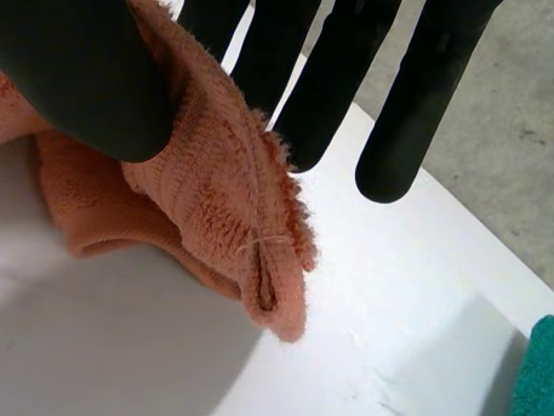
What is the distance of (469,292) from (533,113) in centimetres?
24.0

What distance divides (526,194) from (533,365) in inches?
11.92

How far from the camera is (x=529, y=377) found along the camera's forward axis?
12.29 inches

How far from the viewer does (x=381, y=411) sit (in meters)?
0.26

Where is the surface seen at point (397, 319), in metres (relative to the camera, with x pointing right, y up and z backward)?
(0.078, -0.073, -0.326)

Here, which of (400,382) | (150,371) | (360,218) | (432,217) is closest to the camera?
(150,371)

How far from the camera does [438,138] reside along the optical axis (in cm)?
59.2

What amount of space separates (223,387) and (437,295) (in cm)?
22.6

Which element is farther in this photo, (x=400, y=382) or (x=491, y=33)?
(x=491, y=33)

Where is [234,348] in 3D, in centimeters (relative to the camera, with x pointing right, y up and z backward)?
(-2.0, -6.6, -22.6)

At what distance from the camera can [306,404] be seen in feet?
0.77

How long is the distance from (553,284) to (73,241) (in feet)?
1.93

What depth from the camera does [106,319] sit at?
0.19 metres

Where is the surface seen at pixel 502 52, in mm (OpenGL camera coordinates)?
(244, 169, -532)

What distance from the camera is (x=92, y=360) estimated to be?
18.2cm

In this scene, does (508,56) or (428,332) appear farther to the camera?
(508,56)

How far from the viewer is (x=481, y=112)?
562 mm

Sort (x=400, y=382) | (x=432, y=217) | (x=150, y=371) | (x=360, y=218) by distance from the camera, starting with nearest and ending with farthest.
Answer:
(x=150, y=371) → (x=400, y=382) → (x=360, y=218) → (x=432, y=217)

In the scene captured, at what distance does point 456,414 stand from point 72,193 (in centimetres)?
25.8

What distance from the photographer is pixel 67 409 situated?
16.8cm

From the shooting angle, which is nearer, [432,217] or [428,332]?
[428,332]

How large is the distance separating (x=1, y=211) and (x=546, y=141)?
552mm

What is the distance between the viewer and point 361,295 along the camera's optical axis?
1.044ft
